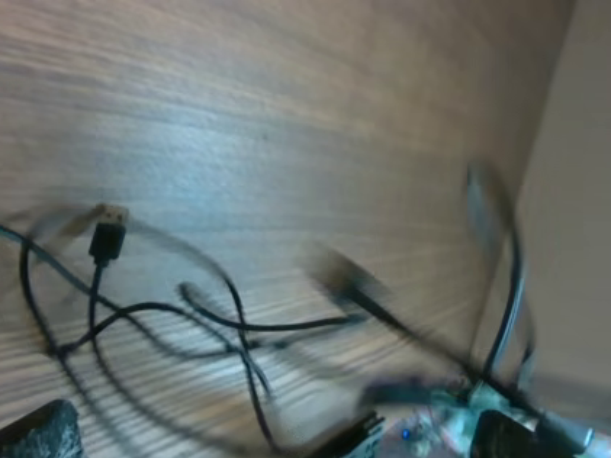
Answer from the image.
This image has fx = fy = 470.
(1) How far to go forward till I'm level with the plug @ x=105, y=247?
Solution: around 16.3cm
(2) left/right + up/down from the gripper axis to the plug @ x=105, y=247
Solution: 9.6cm left, 3.3cm down
